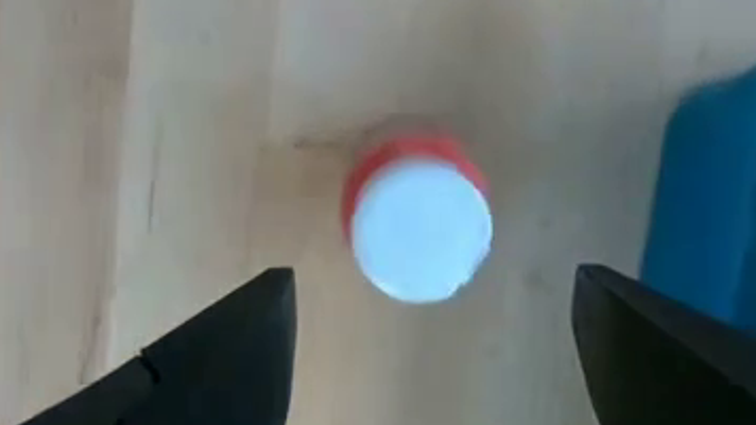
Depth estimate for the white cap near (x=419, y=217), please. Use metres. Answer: 0.130 metres
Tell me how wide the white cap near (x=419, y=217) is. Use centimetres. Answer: 2.6 centimetres
